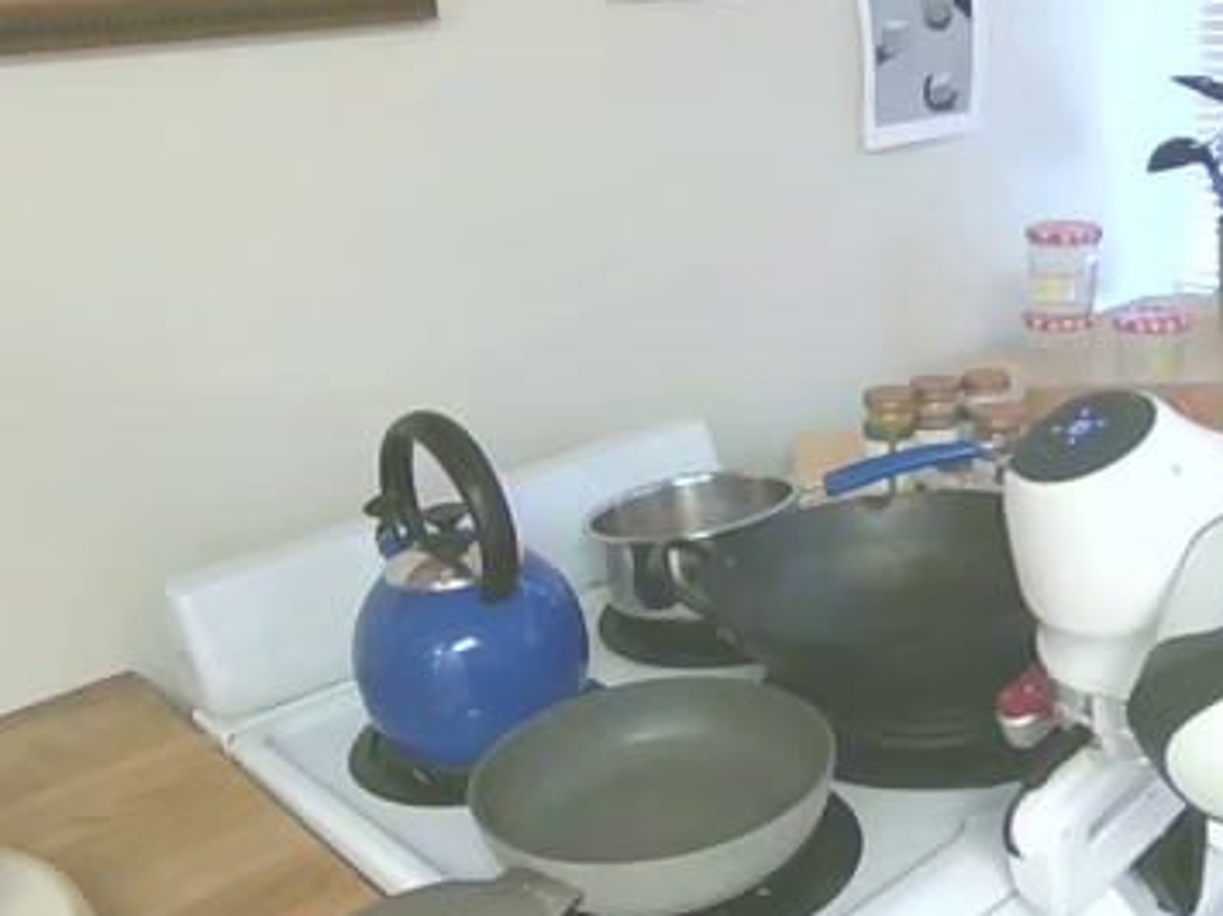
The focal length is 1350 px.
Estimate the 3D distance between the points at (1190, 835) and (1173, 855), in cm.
1.6
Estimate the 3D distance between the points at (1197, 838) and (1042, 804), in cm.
14.6
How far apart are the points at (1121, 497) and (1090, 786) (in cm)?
16.9
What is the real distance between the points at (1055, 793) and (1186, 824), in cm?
12.4
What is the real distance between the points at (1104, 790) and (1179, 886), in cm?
13.5
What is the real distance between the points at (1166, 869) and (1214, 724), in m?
0.270
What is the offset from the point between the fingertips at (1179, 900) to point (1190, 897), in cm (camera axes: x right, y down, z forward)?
0.0, -0.7, -1.8
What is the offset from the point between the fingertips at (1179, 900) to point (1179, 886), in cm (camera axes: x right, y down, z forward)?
-1.0, -1.6, -2.9
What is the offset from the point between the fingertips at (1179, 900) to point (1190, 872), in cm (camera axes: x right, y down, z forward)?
-0.3, -2.3, -2.7
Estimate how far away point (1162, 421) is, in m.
0.592
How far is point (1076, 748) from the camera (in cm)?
67.8
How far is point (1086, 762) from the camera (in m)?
0.686
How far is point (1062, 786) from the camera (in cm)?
67.9
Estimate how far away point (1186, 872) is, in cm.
77.1
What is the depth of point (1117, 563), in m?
0.600
